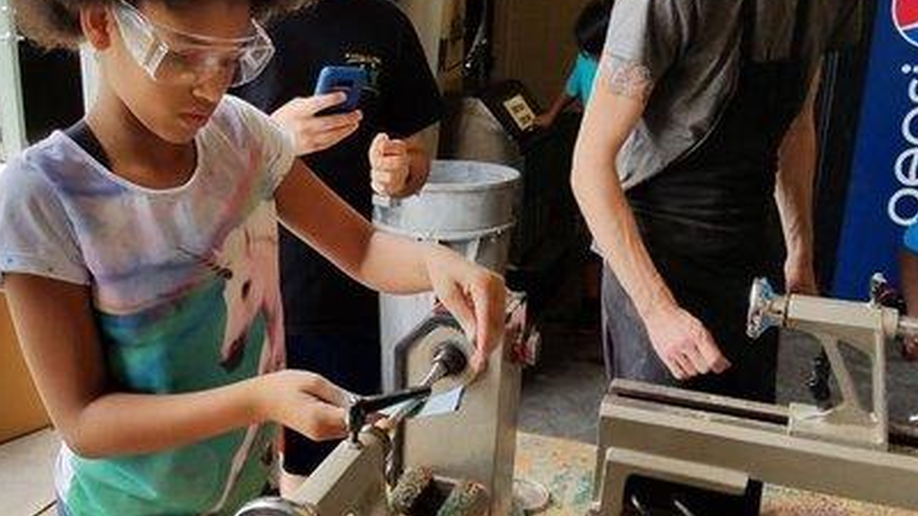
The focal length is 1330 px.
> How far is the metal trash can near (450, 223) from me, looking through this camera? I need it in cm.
311.1 cm
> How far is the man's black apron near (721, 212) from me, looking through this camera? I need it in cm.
193.2 cm
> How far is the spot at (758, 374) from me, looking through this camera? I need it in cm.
201.4 cm
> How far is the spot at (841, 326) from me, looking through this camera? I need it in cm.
154.1 cm
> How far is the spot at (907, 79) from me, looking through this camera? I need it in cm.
395.9 cm
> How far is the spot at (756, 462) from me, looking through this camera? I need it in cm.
155.2 cm
